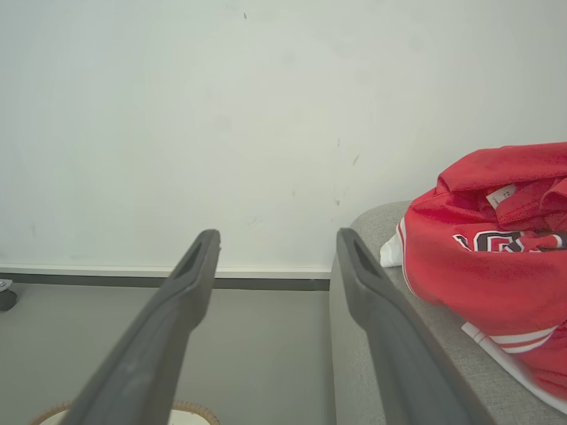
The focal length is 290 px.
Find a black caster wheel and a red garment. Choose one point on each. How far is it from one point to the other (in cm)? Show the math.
Black caster wheel: at (1, 299), depth: about 71.9 cm
Red garment: at (547, 265), depth: about 16.7 cm
Gap across the image: about 89.9 cm
Depth gap = 71.9 - 16.7 = 55.2 cm
Straight-line distance = sqrt(gap across the image^2 + depth gap^2) = sqrt(89.9^2 + 55.2^2) = 105.5 cm
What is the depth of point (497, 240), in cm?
21.8
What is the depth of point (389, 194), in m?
0.570
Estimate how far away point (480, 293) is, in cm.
19.4
